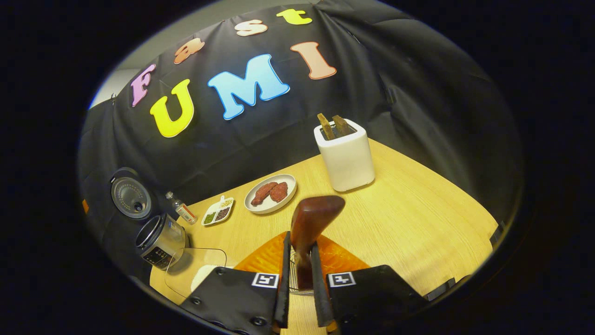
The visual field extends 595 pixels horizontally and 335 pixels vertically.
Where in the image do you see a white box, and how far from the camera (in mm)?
(346, 158), 315 mm

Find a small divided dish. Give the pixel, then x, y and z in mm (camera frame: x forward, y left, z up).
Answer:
[218,212], at (518, 326, -193)

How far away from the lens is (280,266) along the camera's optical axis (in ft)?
0.262

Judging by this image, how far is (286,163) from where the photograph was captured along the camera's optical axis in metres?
0.795

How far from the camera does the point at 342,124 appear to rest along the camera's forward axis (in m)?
0.309

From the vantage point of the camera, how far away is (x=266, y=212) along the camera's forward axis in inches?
16.54

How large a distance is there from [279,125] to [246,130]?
171 mm

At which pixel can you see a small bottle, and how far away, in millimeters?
(182, 210), 486 millimeters

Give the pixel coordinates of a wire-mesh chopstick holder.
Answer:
(293, 278)

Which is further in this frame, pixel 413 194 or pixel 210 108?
pixel 210 108

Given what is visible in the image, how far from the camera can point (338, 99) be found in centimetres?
69.9

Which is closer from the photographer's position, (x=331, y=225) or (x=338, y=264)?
(x=338, y=264)

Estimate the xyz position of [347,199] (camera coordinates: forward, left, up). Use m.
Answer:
(0.350, -0.120, -0.082)

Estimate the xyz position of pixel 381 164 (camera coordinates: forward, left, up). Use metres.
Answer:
(0.405, -0.253, 0.019)

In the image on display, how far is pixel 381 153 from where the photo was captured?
1.495ft

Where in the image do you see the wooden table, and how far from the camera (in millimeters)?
(418, 218), 201 millimeters

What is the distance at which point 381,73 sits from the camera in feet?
1.797

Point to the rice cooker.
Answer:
(160,239)

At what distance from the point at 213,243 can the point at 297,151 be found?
62.3 cm

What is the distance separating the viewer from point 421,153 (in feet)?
1.787

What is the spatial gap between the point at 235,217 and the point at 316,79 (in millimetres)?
810

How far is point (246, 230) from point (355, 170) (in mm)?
355
